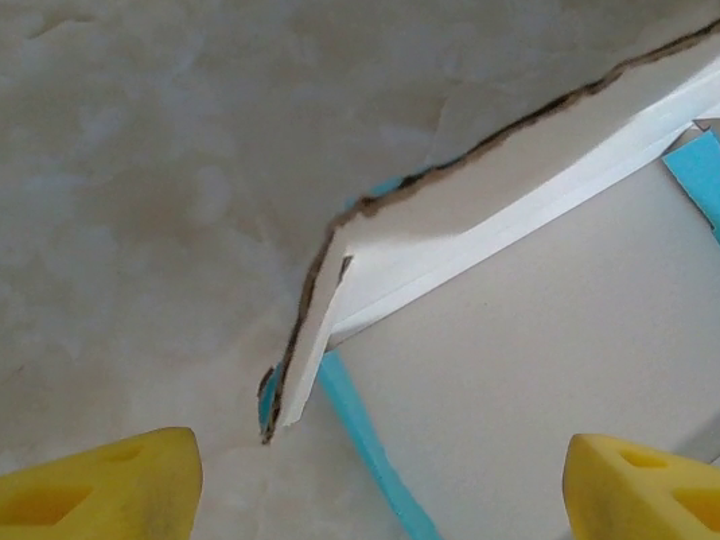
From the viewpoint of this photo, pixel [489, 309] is 23.2 centimetres away.
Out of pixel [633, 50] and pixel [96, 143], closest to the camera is pixel [96, 143].
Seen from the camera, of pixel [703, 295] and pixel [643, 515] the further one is pixel [703, 295].
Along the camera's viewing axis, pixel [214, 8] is 24.7 centimetres out.
